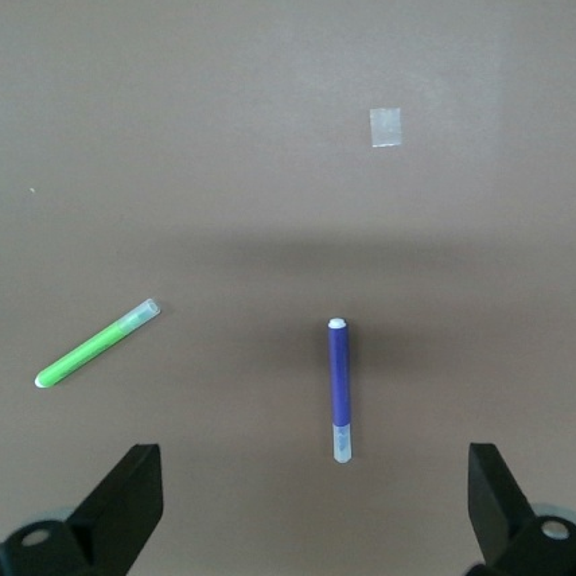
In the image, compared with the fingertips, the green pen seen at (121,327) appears higher.
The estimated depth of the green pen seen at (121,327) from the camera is 45.4 cm.
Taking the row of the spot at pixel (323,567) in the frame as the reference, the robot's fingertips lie above it.
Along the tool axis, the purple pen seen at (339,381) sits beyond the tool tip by 28.5 cm.
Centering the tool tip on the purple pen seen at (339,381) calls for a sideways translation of 0.2 cm to the right.
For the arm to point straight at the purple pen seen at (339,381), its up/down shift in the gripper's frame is 6.9 cm down.
